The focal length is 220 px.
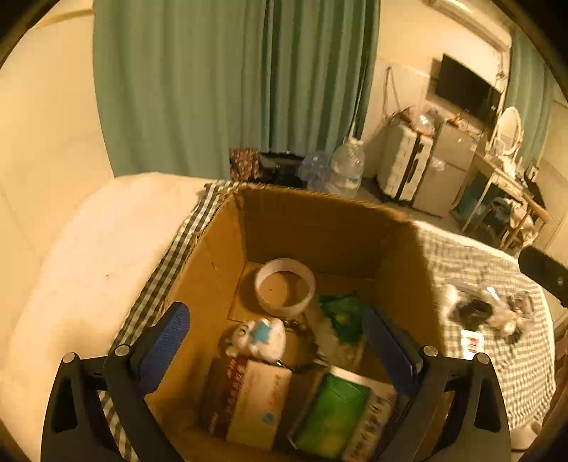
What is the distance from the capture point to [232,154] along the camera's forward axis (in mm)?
1446

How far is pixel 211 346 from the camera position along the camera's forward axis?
22.8 centimetres

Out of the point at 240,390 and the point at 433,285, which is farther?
the point at 240,390

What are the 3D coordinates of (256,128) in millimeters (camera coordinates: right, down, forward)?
(-161, -989, 1696)

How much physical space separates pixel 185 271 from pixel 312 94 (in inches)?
75.21

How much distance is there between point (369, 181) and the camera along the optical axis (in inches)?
69.92

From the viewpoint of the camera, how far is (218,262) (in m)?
0.225

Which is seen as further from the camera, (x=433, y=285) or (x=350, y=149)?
(x=350, y=149)

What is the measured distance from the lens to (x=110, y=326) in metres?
0.242

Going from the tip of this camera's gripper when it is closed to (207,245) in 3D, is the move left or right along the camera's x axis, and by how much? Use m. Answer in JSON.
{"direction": "left", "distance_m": 0.062}

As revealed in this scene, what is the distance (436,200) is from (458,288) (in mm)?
1548

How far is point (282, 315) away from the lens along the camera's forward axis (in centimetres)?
27.3

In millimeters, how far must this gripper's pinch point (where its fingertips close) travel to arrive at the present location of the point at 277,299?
175

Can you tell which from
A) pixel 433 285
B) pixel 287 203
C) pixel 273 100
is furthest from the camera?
pixel 273 100

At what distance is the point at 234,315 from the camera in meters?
0.281

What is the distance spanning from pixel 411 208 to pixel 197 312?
6.061 ft

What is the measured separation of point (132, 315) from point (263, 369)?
0.207 metres

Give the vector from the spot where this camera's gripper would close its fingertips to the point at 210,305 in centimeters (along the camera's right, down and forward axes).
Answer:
(-6.8, 3.0, 8.6)

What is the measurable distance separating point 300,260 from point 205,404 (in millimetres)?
230

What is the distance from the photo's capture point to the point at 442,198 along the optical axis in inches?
54.55

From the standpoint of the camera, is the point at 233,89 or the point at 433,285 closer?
the point at 433,285

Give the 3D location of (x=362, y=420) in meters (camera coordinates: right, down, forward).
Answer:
(0.079, 0.159, 0.136)

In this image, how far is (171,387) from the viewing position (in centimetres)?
13.9

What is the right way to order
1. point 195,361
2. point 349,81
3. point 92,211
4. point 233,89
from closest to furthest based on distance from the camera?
point 195,361, point 92,211, point 233,89, point 349,81

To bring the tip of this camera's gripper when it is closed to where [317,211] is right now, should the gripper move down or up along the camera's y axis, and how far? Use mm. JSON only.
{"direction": "up", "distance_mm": 70}

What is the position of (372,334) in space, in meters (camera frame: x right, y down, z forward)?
(0.047, 0.044, 0.092)

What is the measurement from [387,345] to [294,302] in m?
0.224
